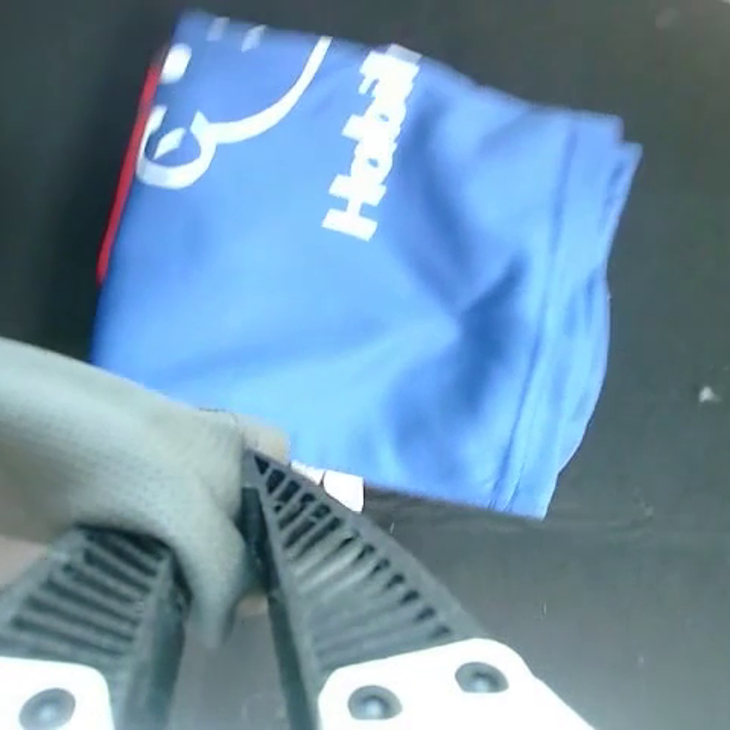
Find the depth of the fabric at [355, 259]. Report lengths in cm.
24.8 centimetres.
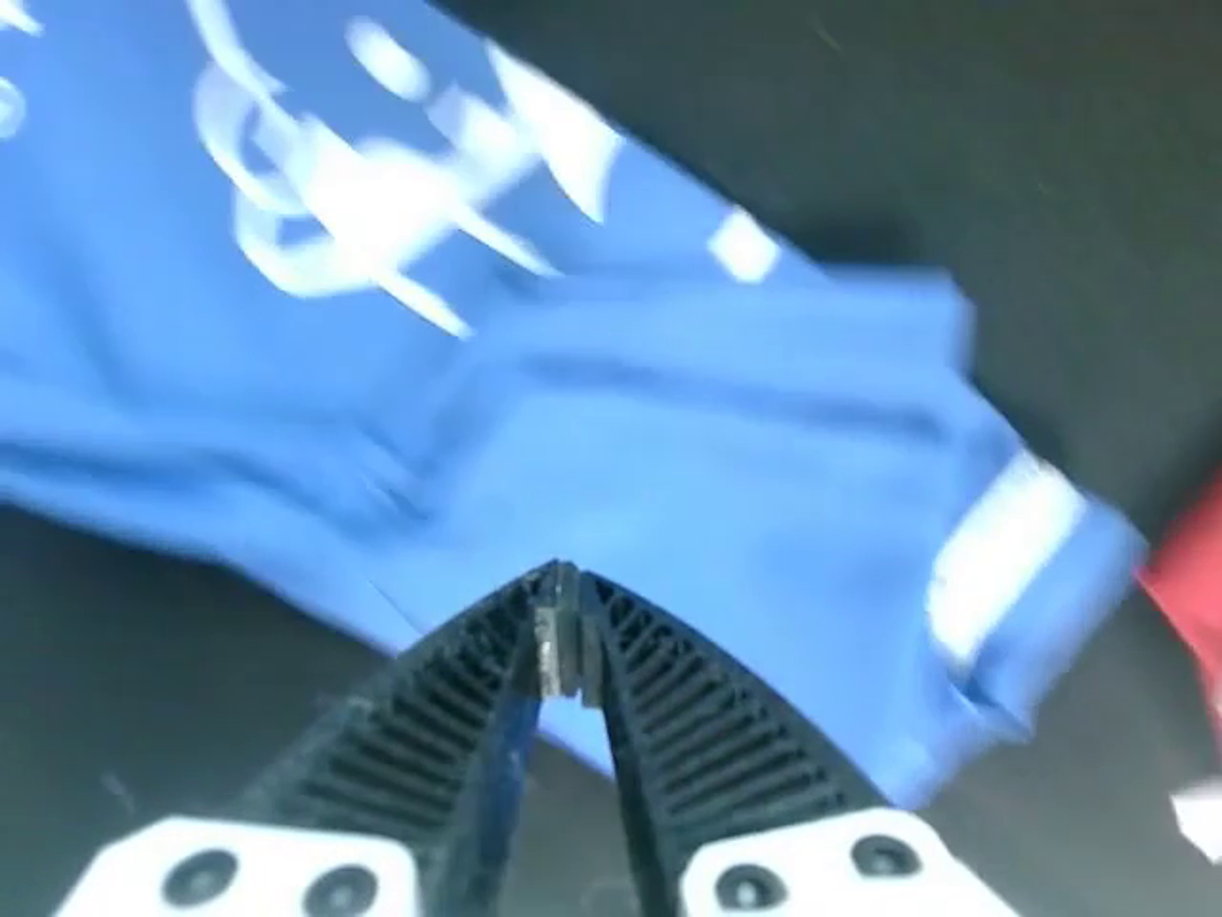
Find the depth of the fabric at [379, 335]. Report lengths in cm.
19.4 centimetres.
